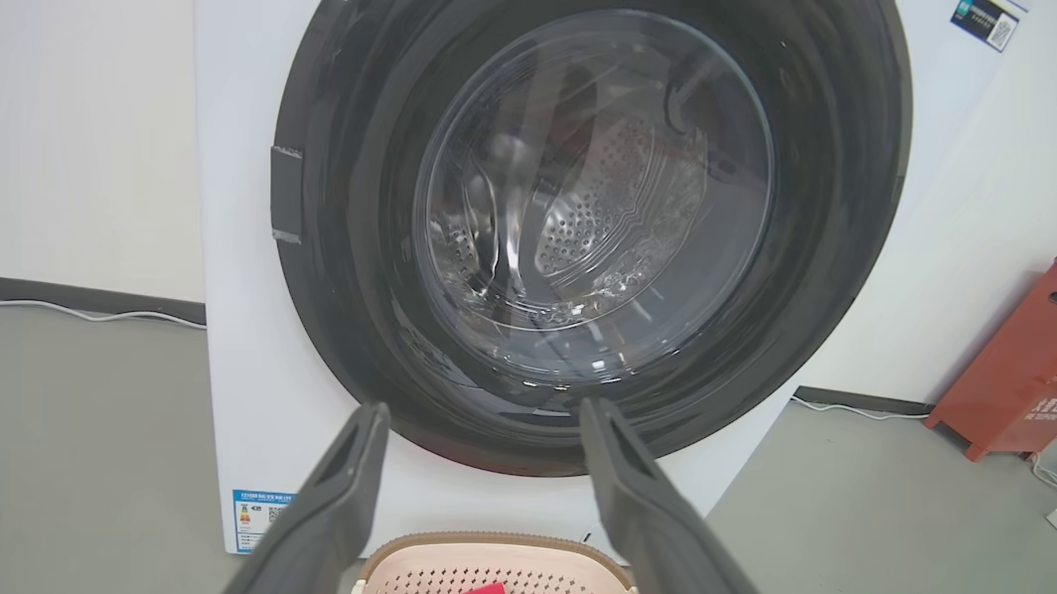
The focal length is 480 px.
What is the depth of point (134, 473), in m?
0.601
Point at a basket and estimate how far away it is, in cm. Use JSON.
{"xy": [428, 567], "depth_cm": 46.9}
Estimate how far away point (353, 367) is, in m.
0.393
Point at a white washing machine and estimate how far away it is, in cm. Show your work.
Location: (552, 197)
Opposite edges: (206, 276), (866, 276)
Span in the image = 866 - 206 = 660 px
Physical span ≈ 52.5 cm
Distance from the camera = focal length · physical span / span in the image = 480 · 52.5 / 660 = 38.2 cm
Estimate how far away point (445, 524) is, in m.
0.541
